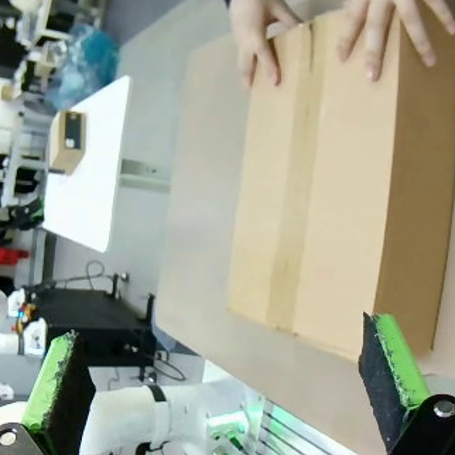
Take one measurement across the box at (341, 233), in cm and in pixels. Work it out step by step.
Physical size ≈ 28.3 cm
Opposite edges: (327, 349), (363, 56)
Apparent size = sqrt((363 - 327)^2 + (349 - 56)^2) = 295 px
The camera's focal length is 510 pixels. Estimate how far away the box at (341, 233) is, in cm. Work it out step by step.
Distance from the camera = focal length * physical size / apparent size = 510 * 28.3 / 295 = 48.9 cm
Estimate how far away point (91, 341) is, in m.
2.679
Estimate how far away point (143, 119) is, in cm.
355.7
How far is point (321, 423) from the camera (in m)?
0.609
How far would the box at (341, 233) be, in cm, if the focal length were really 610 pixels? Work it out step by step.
Distance from the camera = focal length * physical size / apparent size = 610 * 28.3 / 295 = 58.5 cm
